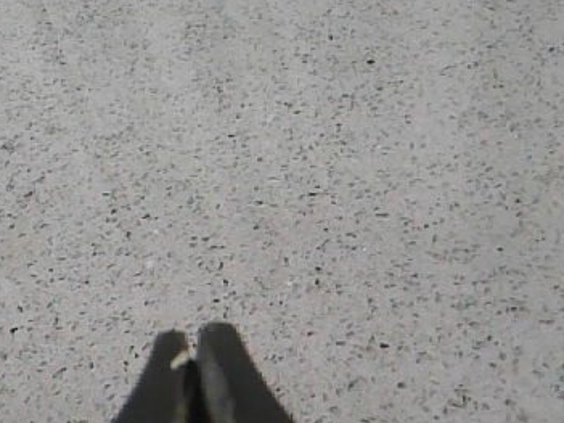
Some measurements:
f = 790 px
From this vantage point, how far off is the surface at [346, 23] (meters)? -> 0.380 meters
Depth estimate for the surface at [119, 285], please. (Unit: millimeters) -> 291 millimeters
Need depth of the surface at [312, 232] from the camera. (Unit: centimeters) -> 29.7 centimeters
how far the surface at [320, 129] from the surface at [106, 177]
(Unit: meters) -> 0.092 meters
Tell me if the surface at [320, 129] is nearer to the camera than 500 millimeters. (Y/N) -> Y
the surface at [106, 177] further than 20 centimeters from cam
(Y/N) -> Y
